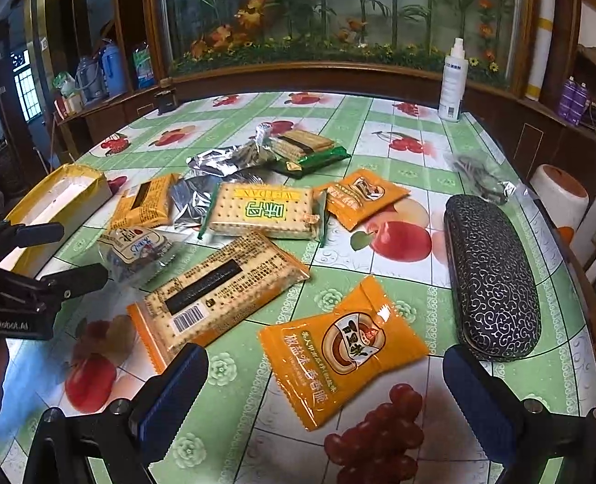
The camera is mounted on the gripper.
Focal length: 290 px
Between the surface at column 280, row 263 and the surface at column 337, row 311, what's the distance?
~5.5 cm
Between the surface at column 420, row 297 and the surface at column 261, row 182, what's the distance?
~20.1 cm
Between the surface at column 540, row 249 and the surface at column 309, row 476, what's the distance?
~23.6 cm
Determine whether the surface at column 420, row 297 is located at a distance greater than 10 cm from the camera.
yes
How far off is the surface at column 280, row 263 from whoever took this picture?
~19.8 cm
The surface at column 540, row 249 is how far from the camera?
~17.1 cm
